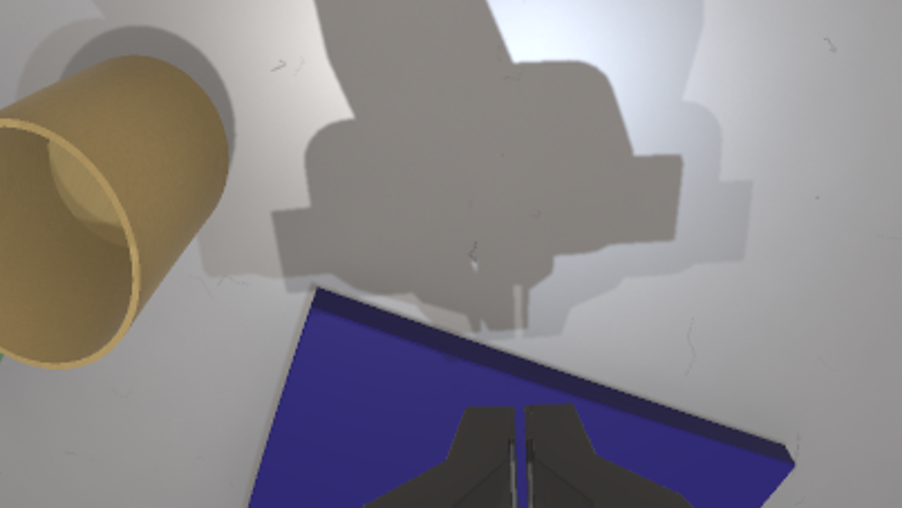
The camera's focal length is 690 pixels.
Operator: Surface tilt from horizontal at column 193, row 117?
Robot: roughly 90°
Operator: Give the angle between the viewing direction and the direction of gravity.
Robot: roughly 26°
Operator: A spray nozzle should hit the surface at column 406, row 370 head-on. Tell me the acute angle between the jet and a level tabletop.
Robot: roughly 90°
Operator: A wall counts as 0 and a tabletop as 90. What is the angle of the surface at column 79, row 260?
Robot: roughly 0°
